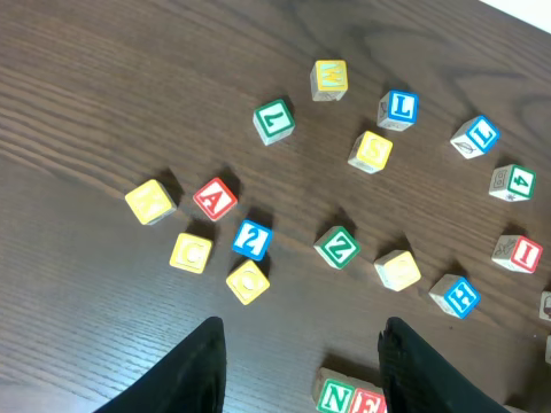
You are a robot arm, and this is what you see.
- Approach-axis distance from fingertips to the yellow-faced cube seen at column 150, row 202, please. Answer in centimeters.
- Around 22.3 cm to go.
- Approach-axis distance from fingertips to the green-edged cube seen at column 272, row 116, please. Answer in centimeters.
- Around 28.1 cm to go.
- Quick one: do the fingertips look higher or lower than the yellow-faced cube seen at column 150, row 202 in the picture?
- In the picture, the fingertips appear lower than the yellow-faced cube seen at column 150, row 202.
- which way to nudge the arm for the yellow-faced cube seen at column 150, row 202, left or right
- Left.
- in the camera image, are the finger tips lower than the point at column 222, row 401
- No.
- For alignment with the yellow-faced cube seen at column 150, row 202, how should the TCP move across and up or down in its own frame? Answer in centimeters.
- It's 13.0 cm to the left and 6.8 cm down in the gripper's frame.
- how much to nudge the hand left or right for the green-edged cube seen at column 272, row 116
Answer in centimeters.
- It's 2.5 cm to the left.
